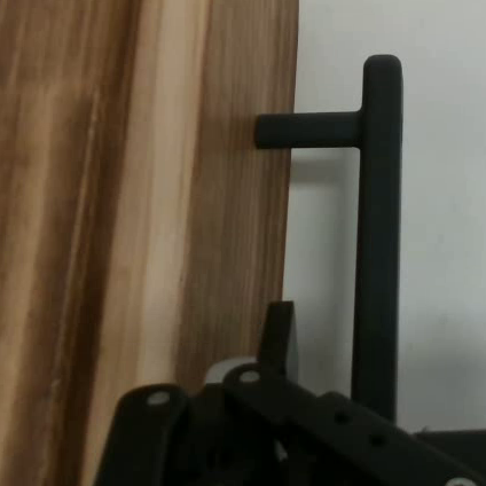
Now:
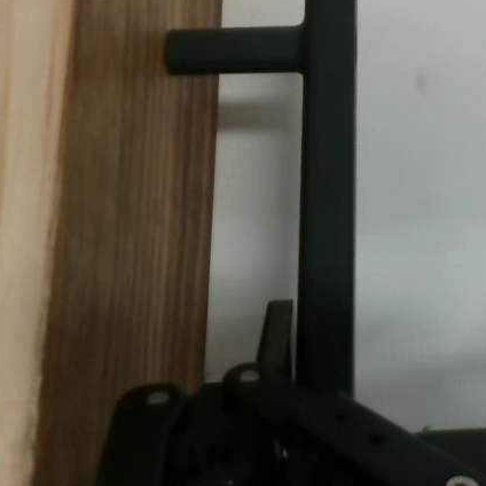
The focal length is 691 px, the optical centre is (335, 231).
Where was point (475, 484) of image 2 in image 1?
on the gripper
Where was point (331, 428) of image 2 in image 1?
on the gripper
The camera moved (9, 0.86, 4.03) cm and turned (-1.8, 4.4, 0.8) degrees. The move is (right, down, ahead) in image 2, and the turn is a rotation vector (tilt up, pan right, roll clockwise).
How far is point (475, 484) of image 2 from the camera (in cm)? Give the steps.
Same point in image 1: it moves with the camera, so can't triangulate
Depth ~ 9.3 cm
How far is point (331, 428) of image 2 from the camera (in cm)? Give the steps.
Same point in image 1: it moves with the camera, so can't triangulate
Depth ~ 10.9 cm
